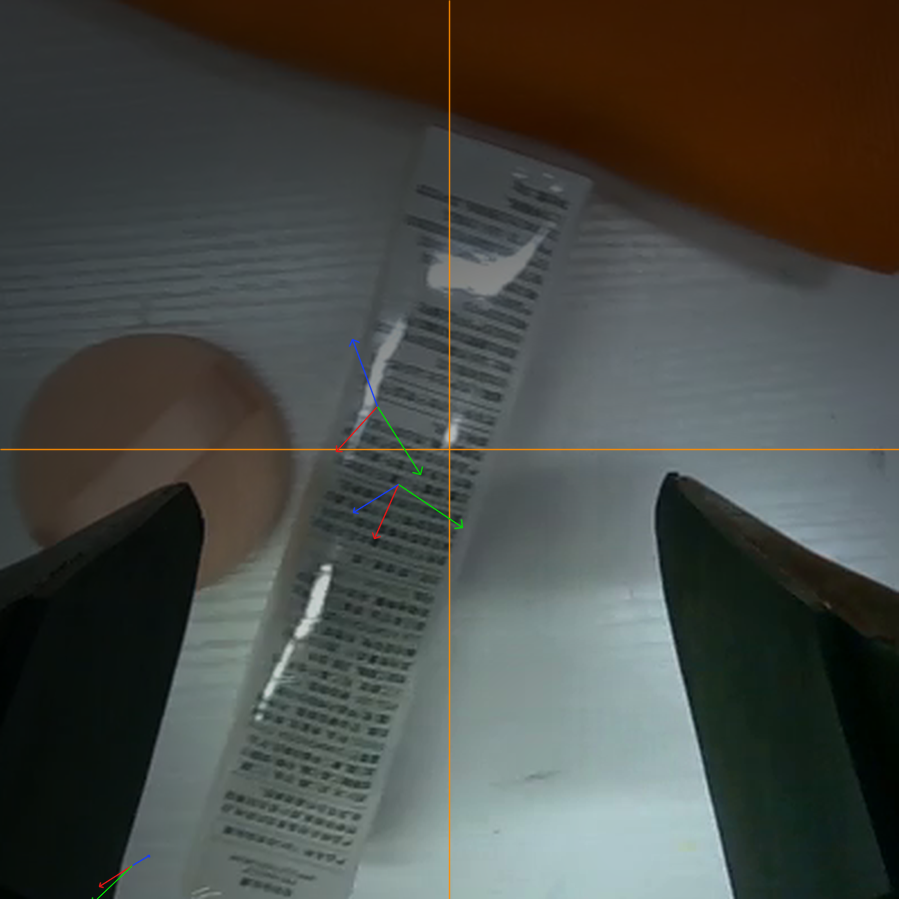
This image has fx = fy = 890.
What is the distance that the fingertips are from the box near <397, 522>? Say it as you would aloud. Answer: three centimetres
